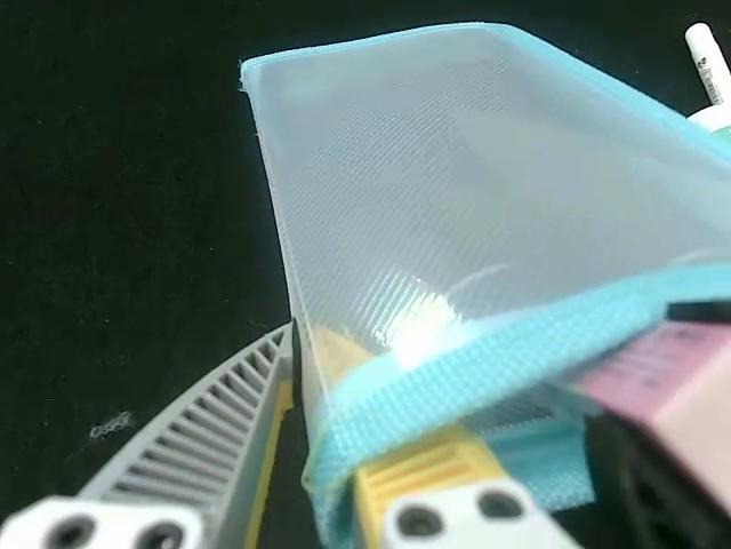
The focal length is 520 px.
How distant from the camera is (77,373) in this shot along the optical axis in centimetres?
21.8

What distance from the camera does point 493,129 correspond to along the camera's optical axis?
0.256m

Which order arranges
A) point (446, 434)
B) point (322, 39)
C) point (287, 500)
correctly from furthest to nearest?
1. point (322, 39)
2. point (287, 500)
3. point (446, 434)

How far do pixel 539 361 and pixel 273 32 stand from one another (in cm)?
24.8

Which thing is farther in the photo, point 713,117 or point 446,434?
point 713,117

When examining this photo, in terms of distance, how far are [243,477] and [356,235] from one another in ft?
0.473

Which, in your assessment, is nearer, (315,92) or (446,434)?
(446,434)

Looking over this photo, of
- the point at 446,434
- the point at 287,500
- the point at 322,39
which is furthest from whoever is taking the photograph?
the point at 322,39

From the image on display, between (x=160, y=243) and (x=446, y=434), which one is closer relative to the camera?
(x=446, y=434)

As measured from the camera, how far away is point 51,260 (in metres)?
0.230

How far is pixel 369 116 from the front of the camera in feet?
0.852

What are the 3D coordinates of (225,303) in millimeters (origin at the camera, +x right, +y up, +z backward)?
(-57, -16, -231)

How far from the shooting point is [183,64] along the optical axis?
264 mm

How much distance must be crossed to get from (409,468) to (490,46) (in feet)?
0.884

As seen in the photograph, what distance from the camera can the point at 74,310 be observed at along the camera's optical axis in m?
0.225

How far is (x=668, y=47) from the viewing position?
29.2 cm

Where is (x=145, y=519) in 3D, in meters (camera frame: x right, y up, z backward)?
(-0.027, -0.032, -0.067)

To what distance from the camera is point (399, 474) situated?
8.2 centimetres

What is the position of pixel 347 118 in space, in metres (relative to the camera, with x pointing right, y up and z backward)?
(-0.002, 0.074, -0.258)

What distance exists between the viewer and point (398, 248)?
0.707ft

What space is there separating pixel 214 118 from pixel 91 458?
0.530ft

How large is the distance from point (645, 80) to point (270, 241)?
0.224 metres

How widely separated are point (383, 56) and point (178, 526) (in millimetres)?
263
